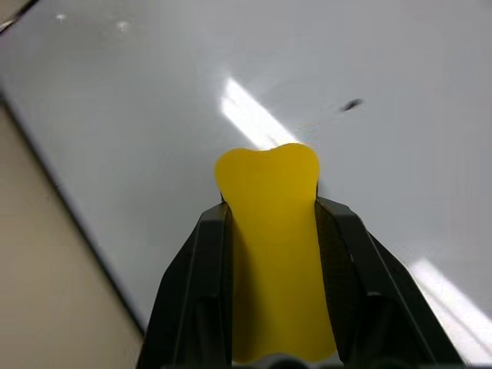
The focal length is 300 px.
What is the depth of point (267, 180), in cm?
9.6
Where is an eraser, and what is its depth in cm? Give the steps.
Position in the image: (270, 177)
Opposite edges: (265, 151), (283, 352)
Apparent span = sqrt((283 - 265)^2 + (352 - 151)^2) = 202 px
Actual span ≈ 6.1 cm
Distance = focal length * actual span / apparent span = 300 * 6.1 / 202 = 9.1 cm
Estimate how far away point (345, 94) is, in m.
0.14
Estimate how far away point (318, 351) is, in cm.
8.5
